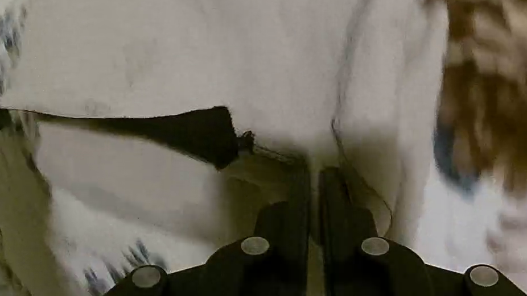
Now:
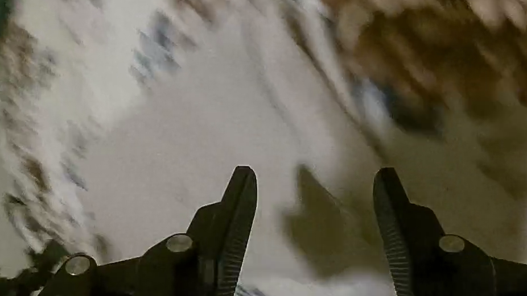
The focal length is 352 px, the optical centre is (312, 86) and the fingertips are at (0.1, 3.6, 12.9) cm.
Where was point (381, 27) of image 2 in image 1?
[469, 77]
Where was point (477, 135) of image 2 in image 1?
[501, 211]
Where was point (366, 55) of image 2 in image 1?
[444, 92]
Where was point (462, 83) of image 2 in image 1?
[512, 162]
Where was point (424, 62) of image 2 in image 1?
[492, 127]
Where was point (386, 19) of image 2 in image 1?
[477, 73]
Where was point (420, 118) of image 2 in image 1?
[463, 173]
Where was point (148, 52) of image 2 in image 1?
out of view
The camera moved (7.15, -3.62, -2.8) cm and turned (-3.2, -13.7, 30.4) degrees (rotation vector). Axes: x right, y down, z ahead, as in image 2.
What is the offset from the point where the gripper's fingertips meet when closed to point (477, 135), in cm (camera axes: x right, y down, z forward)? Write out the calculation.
Same point in image 1: (501, 211)
Lens distortion: too large to triangulate
Estimated depth ≈ 16.3 cm
Right of the camera ≈ 8.3 cm
Down from the camera ≈ 2.5 cm
From the fingertips = (right, down, depth) - fingertips = (8.3, 2.5, 16.3) - (0.1, 3.6, 12.9) = (8.2, -1.1, 3.4) cm
Would closing now pinch that exact spot? no
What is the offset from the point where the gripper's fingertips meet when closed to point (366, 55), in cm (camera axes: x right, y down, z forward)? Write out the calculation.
Same point in image 1: (444, 92)
Lens distortion: small
With the camera's turn undone = (444, 92) rotated by (3.2, 13.7, -30.4) degrees = (525, -28)
Parallax in x = 525 - 366 = 159 px
Pixels from centre = 525 - 312 = 213 px
Depth = (focal length · move right - pixels from centre · move ahead) / parallax = (352 · 7.15 - 213 · (-2.8)) / 159 = (2516.8 - (-596.4)) / 159 = 3113.2 / 159 = 19.6 cm
Right of the camera = (x - centre x) · depth / focal length = (366 - 312) · 19.6 / 352 = 3.0 cm
Down from the camera = (y - centre y) · depth / focal length = (55 - 86) · 19.6 / 352 = -1.7 cm
From the fingertips = (right, down, depth) - fingertips = (3.0, -1.7, 19.6) - (0.1, 3.6, 12.9) = (2.9, -5.3, 6.7) cm
Would closing now pinch that exact spot? no
